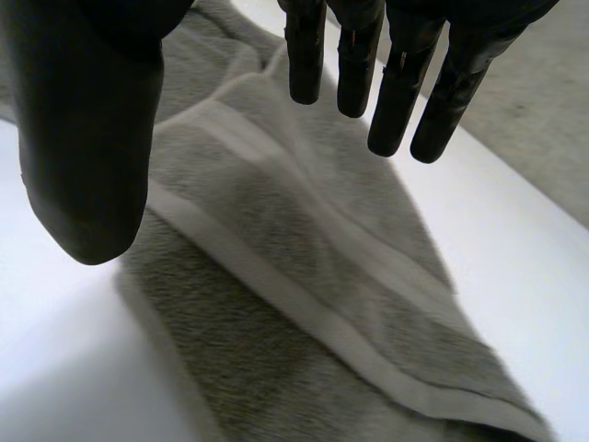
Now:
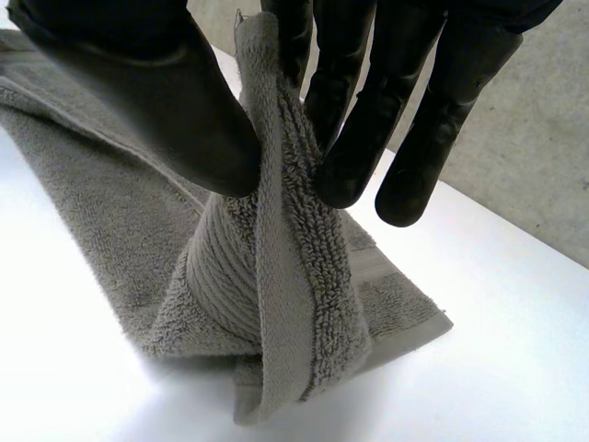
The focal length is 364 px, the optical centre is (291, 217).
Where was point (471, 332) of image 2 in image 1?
[538, 315]
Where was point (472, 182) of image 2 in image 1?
[527, 159]
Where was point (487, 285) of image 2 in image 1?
[545, 269]
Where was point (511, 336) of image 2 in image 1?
[572, 324]
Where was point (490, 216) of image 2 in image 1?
[540, 197]
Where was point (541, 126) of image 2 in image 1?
out of view
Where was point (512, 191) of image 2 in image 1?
[569, 174]
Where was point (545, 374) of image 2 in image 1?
out of view
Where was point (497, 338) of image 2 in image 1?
[561, 324]
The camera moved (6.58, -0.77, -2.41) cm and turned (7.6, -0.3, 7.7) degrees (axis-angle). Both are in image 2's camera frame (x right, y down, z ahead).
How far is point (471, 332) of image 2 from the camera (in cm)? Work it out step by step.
Same point in image 1: (538, 315)
Lens distortion: small
With the camera's turn undone = (538, 315) rotated by (-7.6, 0.3, -7.7) degrees = (565, 333)
Parallax in x = 565 - 471 = 94 px
Pixels from centre = 565 - 291 = 274 px
Depth = (focal length * move right - pixels from centre * move ahead) / parallax = (364 * 6.58 - 274 * (-2.41)) / 94 = (2395.12 - (-660.34)) / 94 = 3055.46 / 94 = 32.5 cm
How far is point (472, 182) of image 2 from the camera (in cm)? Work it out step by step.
Same point in image 1: (527, 159)
Lens distortion: small
With the camera's turn undone = (527, 159) rotated by (-7.6, 0.3, -7.7) degrees = (519, 177)
Parallax in x = 519 - 472 = 47 px
Pixels from centre = 519 - 291 = 228 px
Depth = (focal length * move right - pixels from centre * move ahead) / parallax = (364 * 6.58 - 228 * (-2.41)) / 47 = (2395.12 - (-549.48)) / 47 = 2944.6 / 47 = 62.7 cm
